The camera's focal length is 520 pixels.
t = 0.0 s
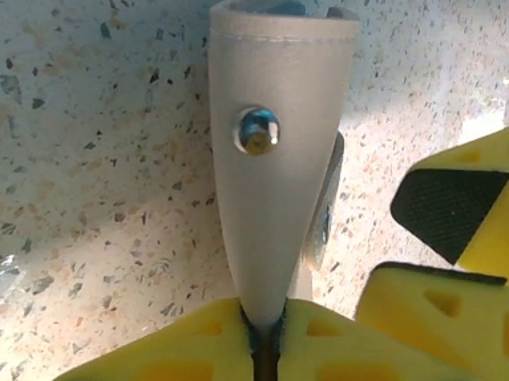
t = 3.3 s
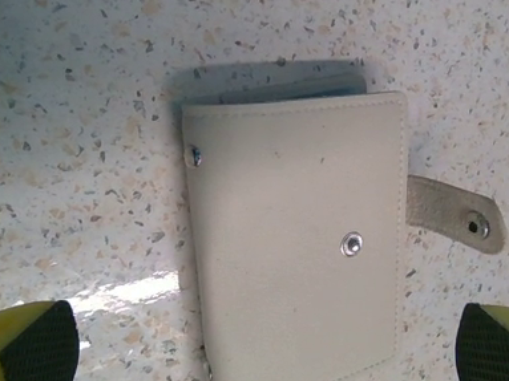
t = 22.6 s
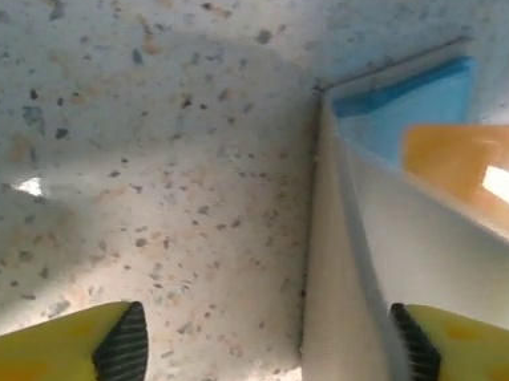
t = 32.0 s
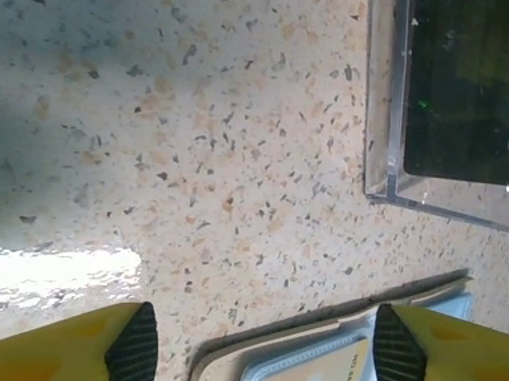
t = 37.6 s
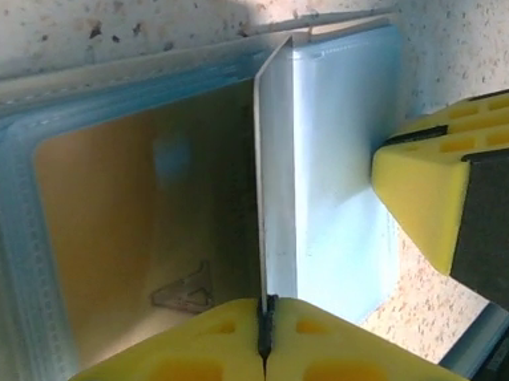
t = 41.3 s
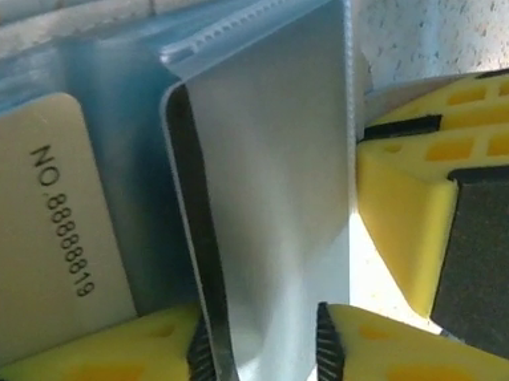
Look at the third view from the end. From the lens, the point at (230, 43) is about 5 inches away.
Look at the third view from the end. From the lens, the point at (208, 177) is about 5 inches away.
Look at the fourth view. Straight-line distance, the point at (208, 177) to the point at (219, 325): 2 inches.
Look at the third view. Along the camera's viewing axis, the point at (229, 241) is 5 inches out.
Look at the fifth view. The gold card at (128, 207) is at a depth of 4 inches.
